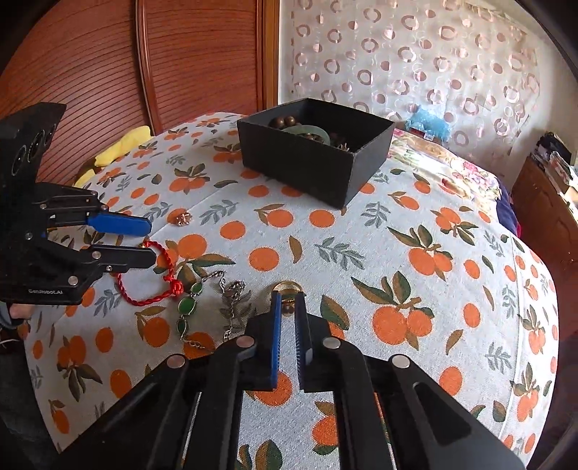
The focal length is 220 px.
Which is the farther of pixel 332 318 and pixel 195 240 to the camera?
pixel 195 240

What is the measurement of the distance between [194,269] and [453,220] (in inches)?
9.82

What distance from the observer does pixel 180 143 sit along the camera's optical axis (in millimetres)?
297

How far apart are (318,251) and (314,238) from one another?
12mm

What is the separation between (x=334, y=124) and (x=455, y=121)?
6.117ft

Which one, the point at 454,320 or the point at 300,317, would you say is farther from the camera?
the point at 454,320

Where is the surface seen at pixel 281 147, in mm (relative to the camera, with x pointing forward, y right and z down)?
(185, -6, -85)

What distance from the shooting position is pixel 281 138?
6.98 inches

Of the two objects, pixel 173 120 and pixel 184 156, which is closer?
pixel 184 156

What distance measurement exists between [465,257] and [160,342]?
0.254 meters

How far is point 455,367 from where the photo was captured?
100 mm

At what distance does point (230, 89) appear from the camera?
0.933 meters

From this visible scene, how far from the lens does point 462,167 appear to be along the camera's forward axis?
2.884 ft

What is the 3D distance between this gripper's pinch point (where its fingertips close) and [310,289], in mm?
21

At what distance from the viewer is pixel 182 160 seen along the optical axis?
0.258 m

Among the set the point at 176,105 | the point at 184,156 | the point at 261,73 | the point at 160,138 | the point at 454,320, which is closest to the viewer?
the point at 454,320

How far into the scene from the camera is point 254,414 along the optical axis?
94 mm

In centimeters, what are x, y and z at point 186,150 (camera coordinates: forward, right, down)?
(27.7, -14.6, -13.4)

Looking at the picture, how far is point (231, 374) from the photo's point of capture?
0.193ft

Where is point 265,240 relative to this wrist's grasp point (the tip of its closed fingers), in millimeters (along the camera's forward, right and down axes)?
(41, -18, -39)

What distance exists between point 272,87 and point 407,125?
135.5 centimetres

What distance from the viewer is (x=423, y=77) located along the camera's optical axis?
1.161 metres

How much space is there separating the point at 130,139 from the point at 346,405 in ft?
2.408

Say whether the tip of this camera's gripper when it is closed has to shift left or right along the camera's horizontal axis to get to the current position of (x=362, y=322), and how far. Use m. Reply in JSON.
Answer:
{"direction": "right", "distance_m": 0.045}

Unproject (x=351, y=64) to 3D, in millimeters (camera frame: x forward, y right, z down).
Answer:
(1406, 551, -1548)

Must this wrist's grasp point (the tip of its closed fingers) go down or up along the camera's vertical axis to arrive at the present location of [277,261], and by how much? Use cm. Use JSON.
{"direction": "up", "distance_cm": 2.4}

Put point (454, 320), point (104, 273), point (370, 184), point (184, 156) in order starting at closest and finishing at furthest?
point (454, 320) → point (104, 273) → point (370, 184) → point (184, 156)
